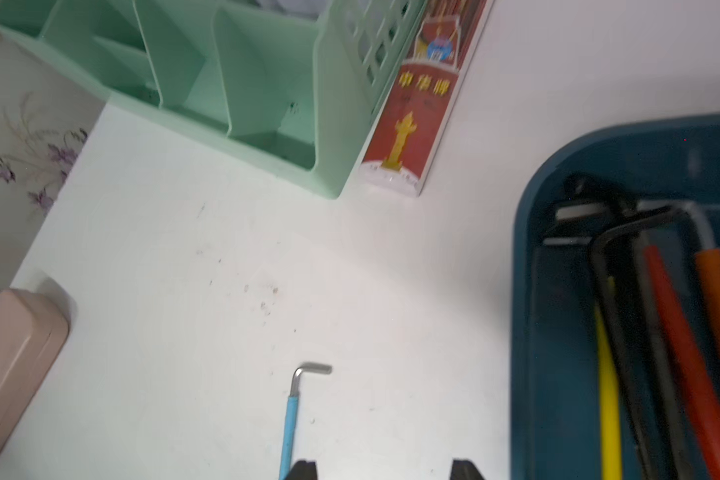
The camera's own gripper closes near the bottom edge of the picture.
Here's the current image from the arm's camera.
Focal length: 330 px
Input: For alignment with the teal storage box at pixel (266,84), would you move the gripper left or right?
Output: left
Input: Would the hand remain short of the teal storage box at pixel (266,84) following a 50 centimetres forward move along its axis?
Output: nope
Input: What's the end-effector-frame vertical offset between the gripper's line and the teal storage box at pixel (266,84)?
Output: up by 10.7 centimetres
